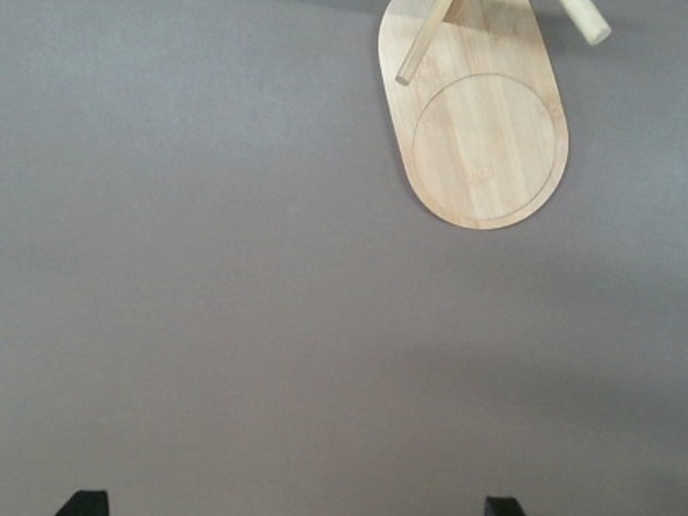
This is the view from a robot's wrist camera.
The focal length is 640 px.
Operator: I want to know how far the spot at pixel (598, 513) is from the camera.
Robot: 59.1 cm
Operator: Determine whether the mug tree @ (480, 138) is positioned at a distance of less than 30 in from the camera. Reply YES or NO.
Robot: YES
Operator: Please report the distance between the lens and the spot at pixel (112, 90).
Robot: 56.1 cm
